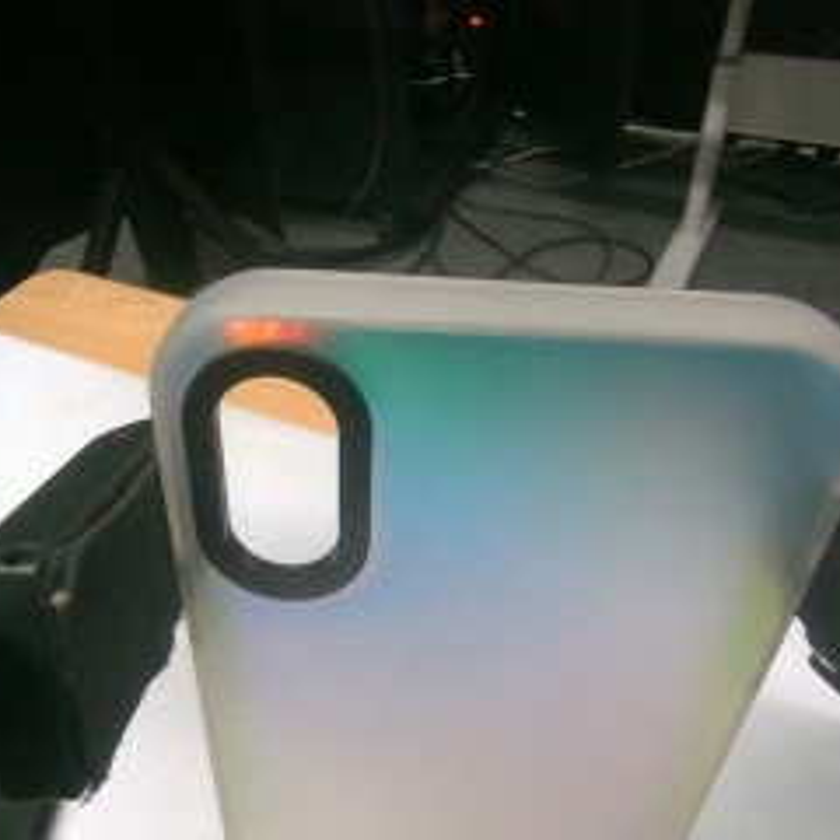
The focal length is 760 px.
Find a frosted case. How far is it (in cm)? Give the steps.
Location: (505, 579)
Edges: (176, 554), (820, 554)
Apparent size = 820 - 176 = 644 px
Physical size: about 6.7 cm
Depth = focal length * physical size / apparent size = 760 * 6.7 / 644 = 7.9 cm
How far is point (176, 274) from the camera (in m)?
1.602
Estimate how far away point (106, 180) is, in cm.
146.8
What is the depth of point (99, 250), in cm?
146.1
